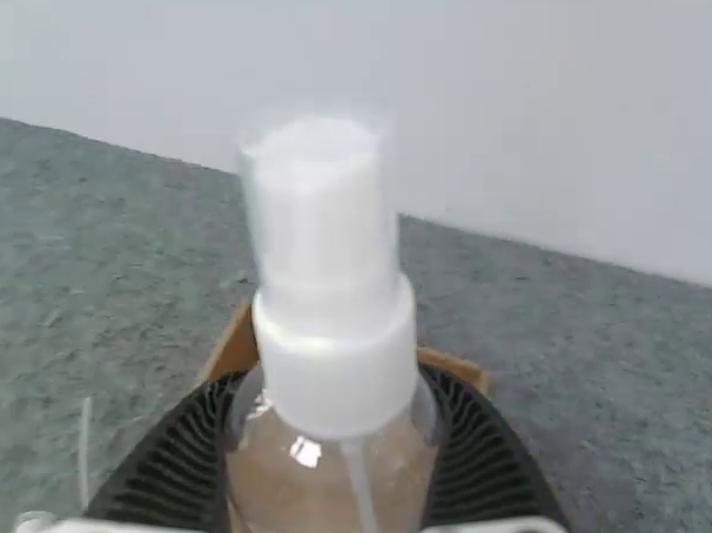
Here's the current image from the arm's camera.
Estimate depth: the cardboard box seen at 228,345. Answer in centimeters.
34.3 centimeters
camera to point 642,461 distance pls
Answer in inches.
15.9 inches
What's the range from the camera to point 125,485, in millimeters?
83 millimeters
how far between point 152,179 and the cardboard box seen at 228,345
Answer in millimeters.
253 millimeters
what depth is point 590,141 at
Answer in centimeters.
48.3 centimeters
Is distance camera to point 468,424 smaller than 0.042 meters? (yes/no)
no
